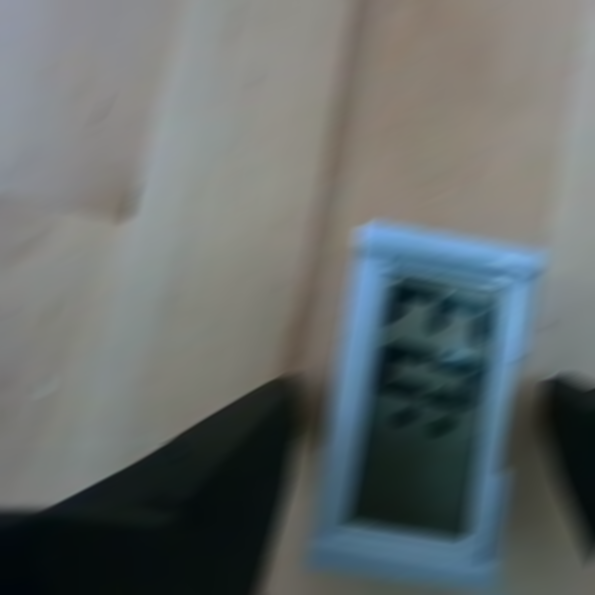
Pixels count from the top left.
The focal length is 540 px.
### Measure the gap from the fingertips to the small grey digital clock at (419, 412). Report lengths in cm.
1.4 centimeters

